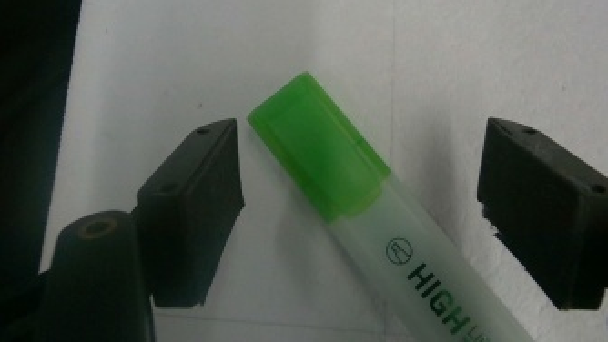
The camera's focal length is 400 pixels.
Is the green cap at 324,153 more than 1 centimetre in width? Yep.
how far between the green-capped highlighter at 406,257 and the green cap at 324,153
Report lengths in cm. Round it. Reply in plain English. About 4 centimetres.
